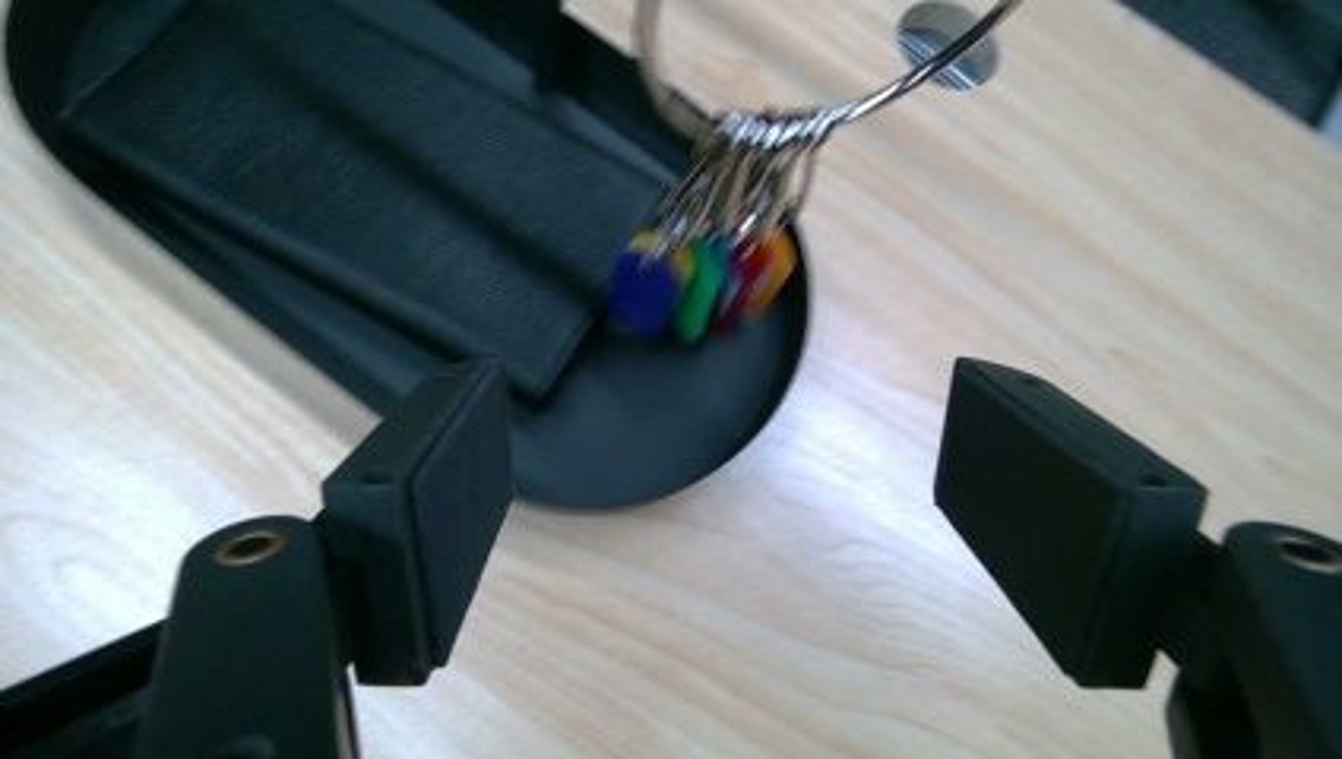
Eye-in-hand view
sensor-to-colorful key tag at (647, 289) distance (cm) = 22.7
